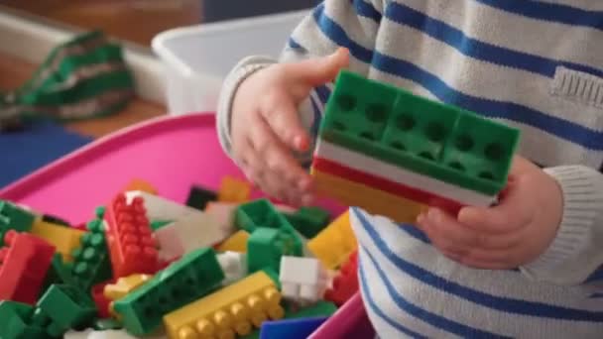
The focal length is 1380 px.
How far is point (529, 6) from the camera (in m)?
0.699
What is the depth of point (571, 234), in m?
0.642
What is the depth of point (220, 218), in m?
0.979
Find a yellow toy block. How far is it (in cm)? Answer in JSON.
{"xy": [368, 197], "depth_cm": 60.8}
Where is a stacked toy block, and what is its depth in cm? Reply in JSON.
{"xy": [407, 151], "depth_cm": 57.0}
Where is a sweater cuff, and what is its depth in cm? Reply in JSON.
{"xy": [231, 92], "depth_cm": 74.0}
